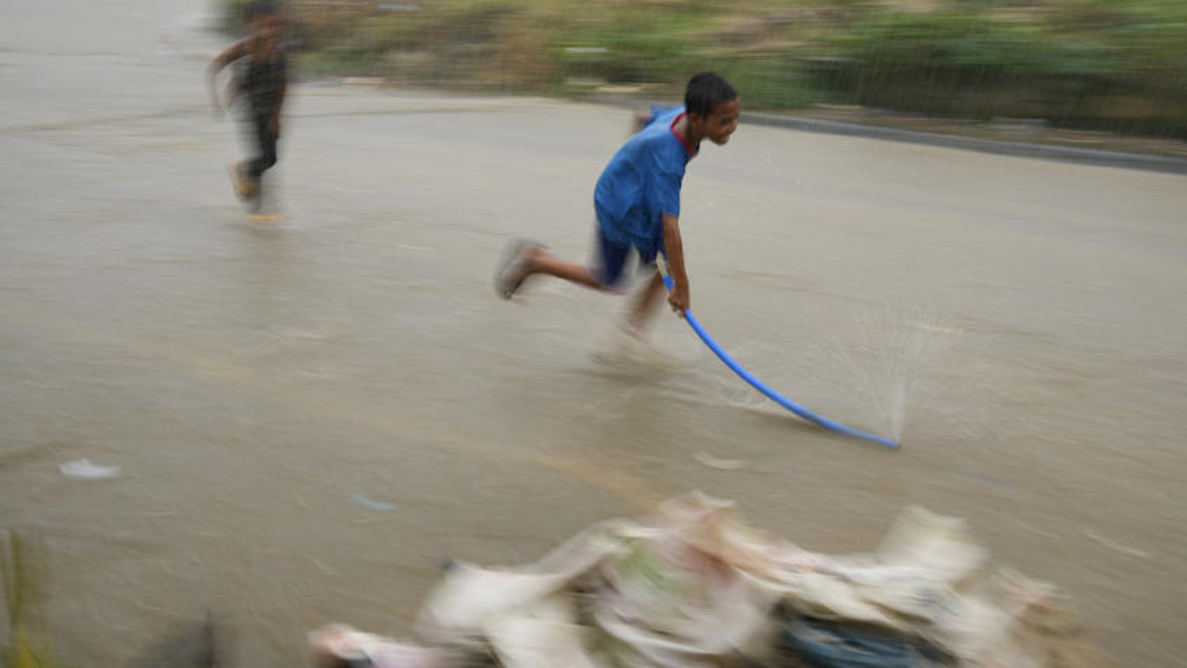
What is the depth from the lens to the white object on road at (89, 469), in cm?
328.7
